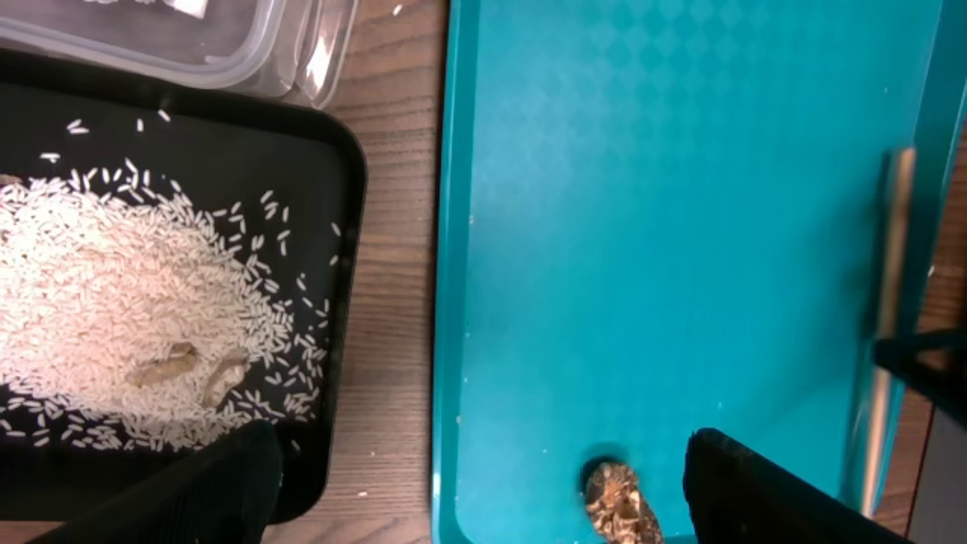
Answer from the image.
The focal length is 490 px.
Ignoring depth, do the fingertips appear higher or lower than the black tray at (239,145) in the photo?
lower
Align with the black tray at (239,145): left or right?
left
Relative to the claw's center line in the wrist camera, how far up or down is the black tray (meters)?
up by 0.026
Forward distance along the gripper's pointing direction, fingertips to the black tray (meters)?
0.157
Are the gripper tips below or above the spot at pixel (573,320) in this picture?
below
